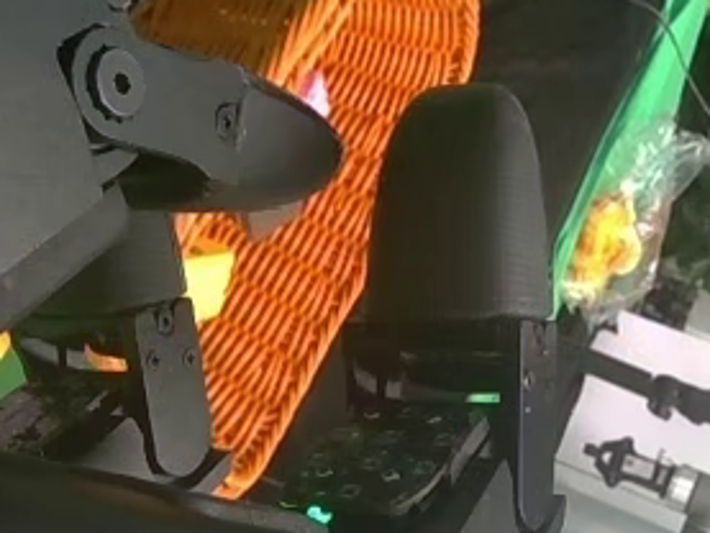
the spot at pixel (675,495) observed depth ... 171.7 centimeters.
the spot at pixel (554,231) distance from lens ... 102.9 centimeters.
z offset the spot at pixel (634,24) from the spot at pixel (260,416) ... 64.2 centimeters.
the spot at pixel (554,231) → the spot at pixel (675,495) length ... 89.5 centimeters.
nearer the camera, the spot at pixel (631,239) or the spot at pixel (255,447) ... The spot at pixel (255,447).
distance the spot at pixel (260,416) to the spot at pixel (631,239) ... 76.2 centimeters.
